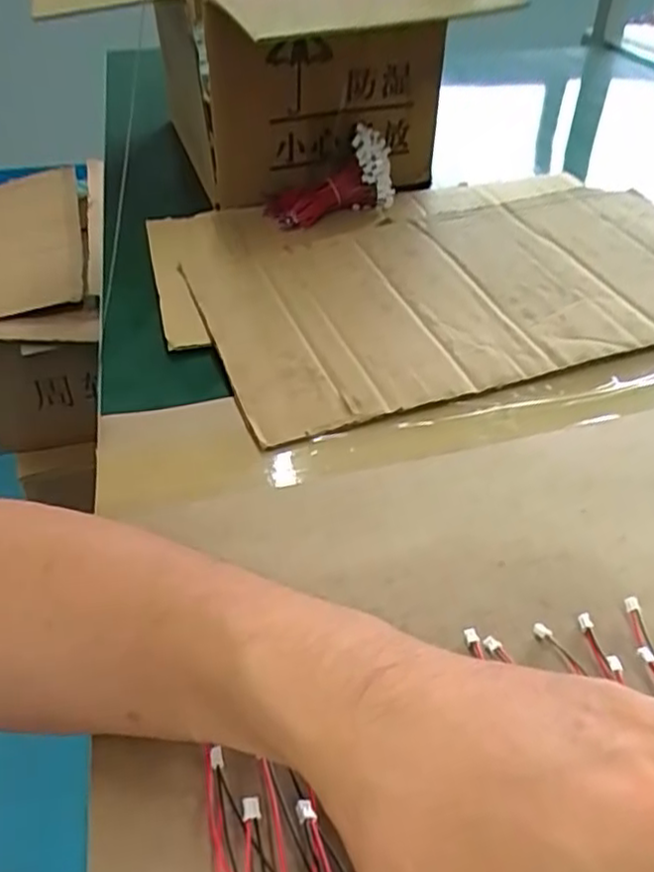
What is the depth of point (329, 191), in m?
0.598
